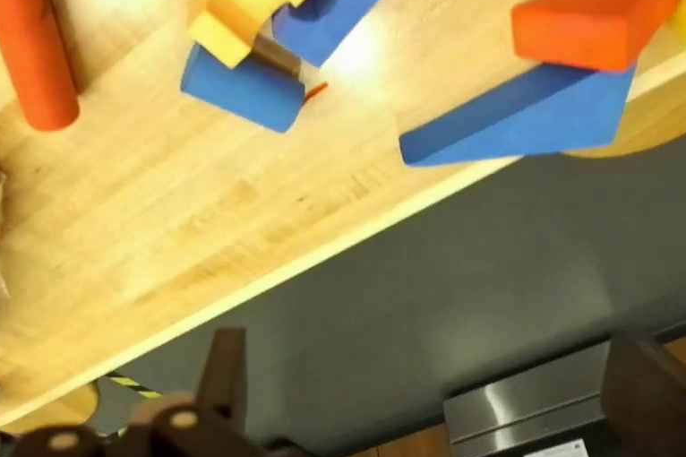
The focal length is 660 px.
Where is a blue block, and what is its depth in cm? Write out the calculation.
Position in the image: (551, 112)
Opposite edges: (431, 121), (626, 100)
Size in pixels = √((626 - 431)² + (121 - 100)²) = 196 px
Real size ≈ 13.0 cm
Depth = focal length · real size / size in pixels = 660 · 13.0 / 196 = 43.8 cm
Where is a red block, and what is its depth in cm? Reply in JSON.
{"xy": [587, 27], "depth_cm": 40.0}
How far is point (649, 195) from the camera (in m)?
1.88
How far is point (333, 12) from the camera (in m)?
0.38
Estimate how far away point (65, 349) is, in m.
0.69
